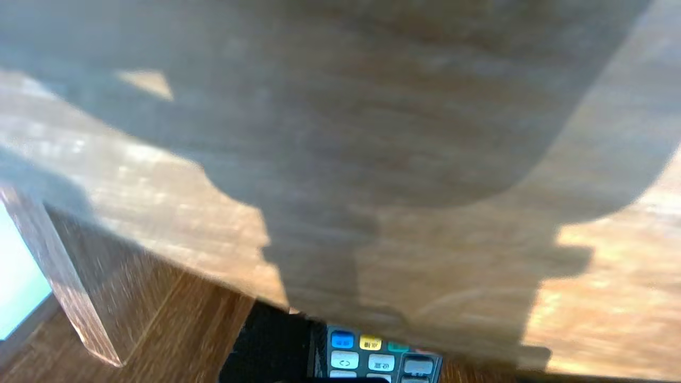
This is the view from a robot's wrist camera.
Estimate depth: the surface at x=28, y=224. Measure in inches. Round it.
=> 4
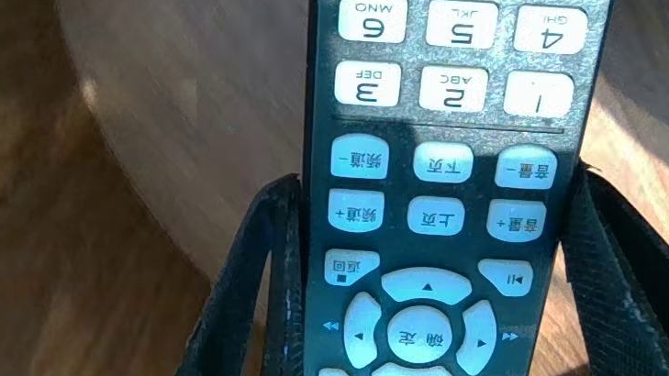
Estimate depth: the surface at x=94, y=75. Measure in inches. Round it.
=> 7
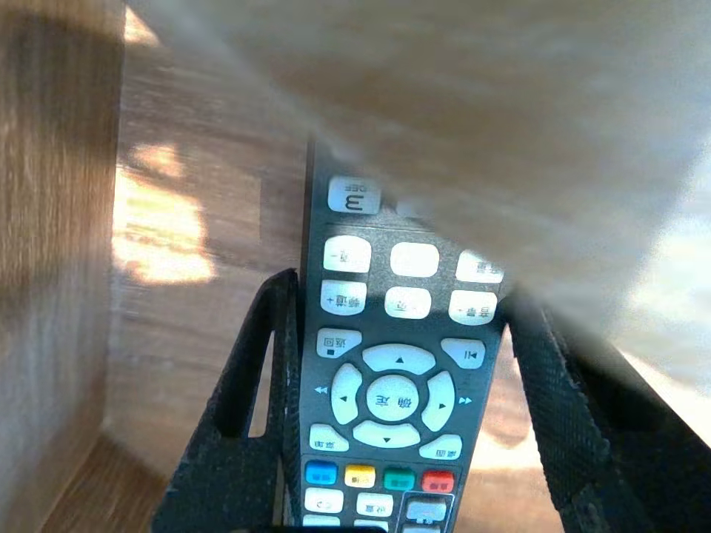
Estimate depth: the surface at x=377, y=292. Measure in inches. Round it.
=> 4
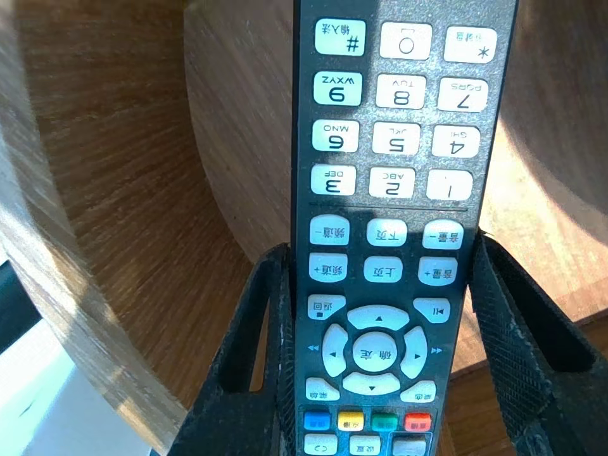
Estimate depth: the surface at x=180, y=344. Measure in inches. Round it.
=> 6
